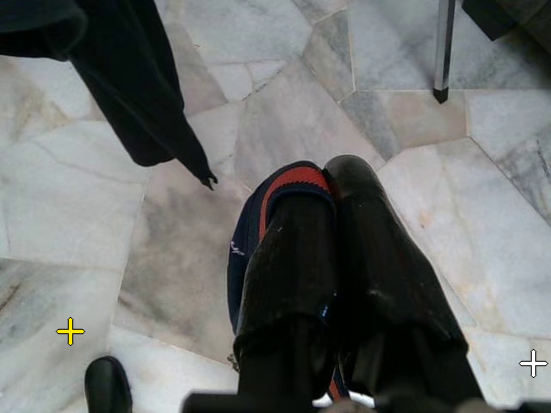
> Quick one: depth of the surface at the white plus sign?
642 millimetres
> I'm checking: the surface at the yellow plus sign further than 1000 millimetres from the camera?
nope
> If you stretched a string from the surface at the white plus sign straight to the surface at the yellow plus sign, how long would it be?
850 millimetres
